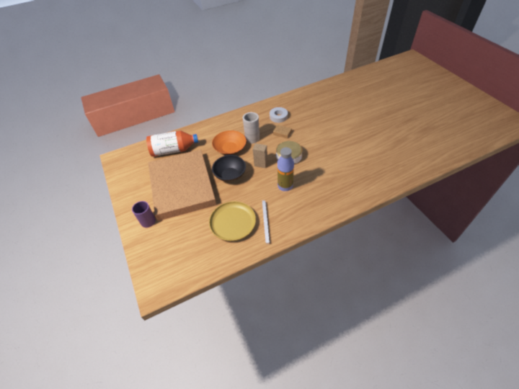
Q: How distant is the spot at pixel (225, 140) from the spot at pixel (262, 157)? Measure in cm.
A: 18.6
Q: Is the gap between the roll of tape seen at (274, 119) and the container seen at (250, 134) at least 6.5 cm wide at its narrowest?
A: yes
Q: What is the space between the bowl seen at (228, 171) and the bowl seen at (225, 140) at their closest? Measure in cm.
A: 1.9
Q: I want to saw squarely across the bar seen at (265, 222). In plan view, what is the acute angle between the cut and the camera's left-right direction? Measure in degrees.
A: 0
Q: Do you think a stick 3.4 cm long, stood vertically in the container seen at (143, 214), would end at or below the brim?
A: yes
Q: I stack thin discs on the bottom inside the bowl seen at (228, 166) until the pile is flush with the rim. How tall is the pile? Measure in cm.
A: 3.3
